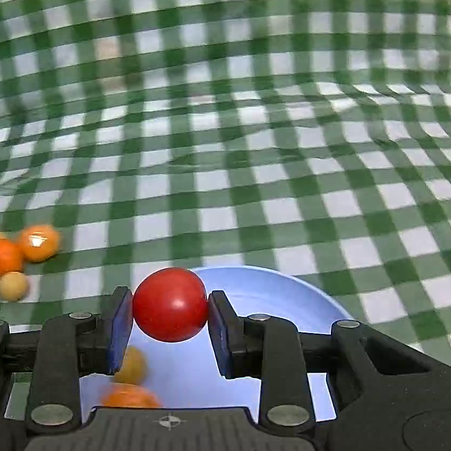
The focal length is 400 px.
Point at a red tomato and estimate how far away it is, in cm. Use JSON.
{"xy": [170, 310], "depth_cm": 13.4}
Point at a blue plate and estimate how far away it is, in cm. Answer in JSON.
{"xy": [303, 290], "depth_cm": 27.5}
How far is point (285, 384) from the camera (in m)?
0.066
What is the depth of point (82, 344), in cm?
9.2
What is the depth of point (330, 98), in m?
0.498
